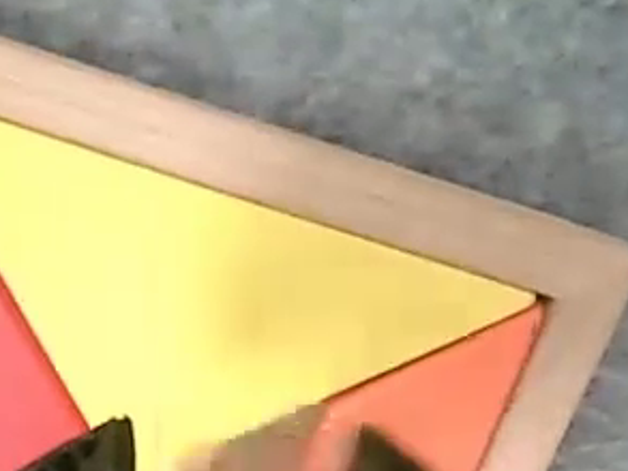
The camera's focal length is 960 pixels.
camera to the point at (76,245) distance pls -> 138 mm
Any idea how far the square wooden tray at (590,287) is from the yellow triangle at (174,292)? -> 60 mm
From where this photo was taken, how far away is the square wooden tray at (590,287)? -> 145 mm
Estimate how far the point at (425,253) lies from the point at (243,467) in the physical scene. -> 44 mm
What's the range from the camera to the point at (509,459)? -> 151 mm
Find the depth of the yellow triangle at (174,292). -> 141 mm
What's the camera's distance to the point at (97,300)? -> 140 mm
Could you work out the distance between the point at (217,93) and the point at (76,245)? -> 31 mm
